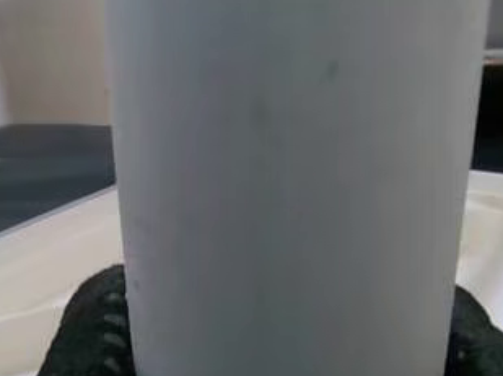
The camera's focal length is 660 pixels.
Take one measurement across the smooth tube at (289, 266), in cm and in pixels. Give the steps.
Physical span: about 3.2 cm
Endpoints: (127, 266), (454, 266)
Span in the image = 454 - 127 = 327 px
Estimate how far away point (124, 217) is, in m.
0.07
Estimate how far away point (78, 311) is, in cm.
7.7
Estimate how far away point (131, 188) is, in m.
0.06
